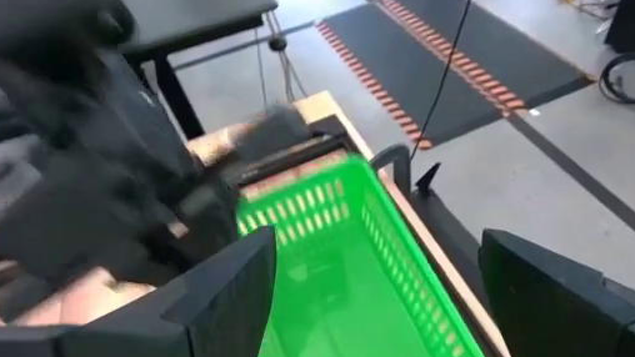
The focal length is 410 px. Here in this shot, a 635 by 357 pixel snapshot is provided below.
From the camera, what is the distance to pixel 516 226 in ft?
4.962

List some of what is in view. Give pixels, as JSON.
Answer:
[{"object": "green basket", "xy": [348, 270]}]

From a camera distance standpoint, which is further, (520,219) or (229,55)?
(229,55)

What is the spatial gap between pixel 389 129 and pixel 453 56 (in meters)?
0.733

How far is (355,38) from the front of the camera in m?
2.608

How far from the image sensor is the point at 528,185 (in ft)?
5.334

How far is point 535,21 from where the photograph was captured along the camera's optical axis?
96.62 inches

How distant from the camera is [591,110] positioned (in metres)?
1.860

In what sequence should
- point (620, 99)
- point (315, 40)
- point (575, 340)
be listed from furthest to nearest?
point (315, 40) → point (620, 99) → point (575, 340)

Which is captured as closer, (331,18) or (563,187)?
(563,187)

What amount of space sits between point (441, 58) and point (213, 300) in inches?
97.89

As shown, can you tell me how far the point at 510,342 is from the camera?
0.291 ft

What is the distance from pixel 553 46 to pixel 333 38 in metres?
1.338

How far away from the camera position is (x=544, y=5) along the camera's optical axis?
256.9cm

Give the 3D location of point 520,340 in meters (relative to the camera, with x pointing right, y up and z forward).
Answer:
(0.044, -0.035, 0.084)

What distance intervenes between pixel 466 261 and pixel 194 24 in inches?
33.28

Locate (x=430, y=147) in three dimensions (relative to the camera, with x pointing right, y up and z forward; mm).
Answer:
(528, 142, 1854)

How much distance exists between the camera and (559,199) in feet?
5.119
